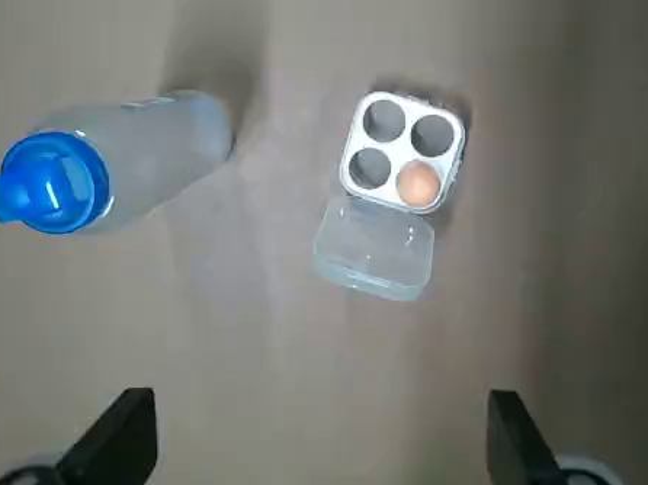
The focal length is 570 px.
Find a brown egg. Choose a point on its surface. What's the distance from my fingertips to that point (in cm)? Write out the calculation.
Where the fingertips would meet: pixel (325, 398), depth ≈ 15.6 cm
Brown egg: pixel (422, 186), depth ≈ 51.4 cm
Forward = object depth - fingertip depth = 51.4 - 15.6 = 35.8 cm
Right of the fingertips ≈ 6.9 cm
Down from the fingertips ≈ -7.7 cm
Total distance = √(forward² + right² + down²) = √(35.8² + 6.9² + (-7.7)²) = 37.3 cm
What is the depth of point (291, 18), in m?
0.535
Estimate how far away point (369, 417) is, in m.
0.640
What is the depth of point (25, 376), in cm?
66.1
